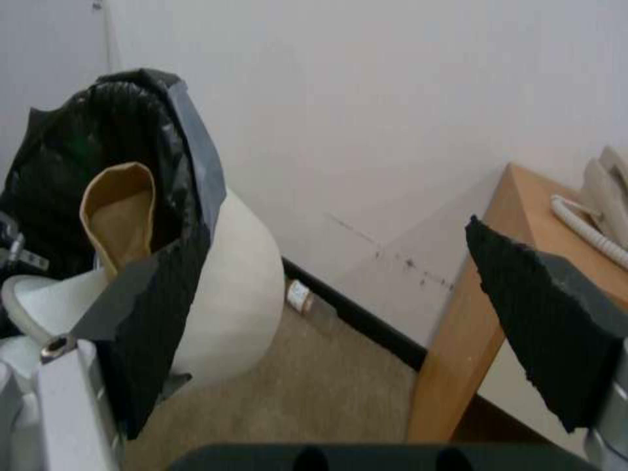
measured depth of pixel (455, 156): 64.5 centimeters
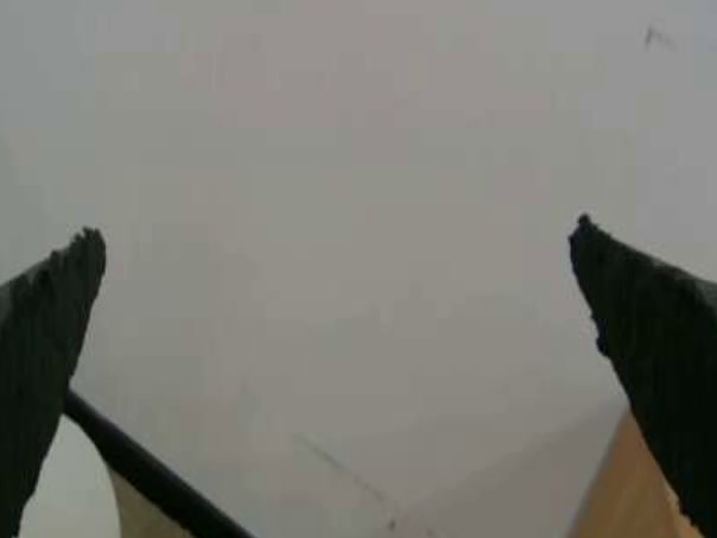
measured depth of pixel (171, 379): 84.2 centimeters
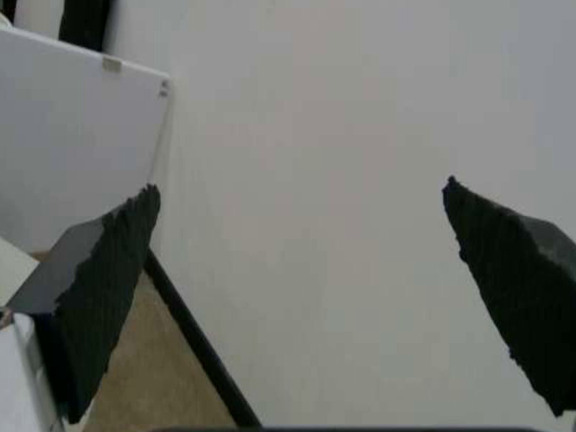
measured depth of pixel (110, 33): 111.5 centimeters
